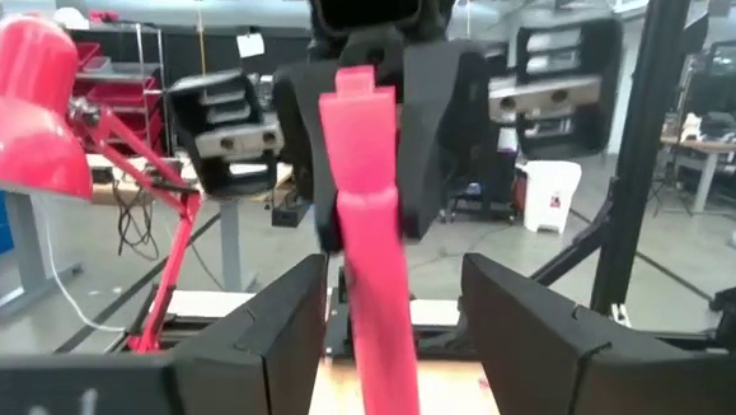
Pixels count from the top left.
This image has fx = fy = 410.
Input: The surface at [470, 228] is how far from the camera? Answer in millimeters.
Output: 3816 millimeters
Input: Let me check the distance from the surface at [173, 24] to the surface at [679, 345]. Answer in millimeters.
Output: 5118 millimeters
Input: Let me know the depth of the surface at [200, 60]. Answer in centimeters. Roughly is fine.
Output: 433 centimeters
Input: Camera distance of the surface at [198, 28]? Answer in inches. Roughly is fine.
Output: 171 inches
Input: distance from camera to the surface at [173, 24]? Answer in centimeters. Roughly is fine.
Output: 444 centimeters
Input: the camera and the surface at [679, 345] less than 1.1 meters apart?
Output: yep
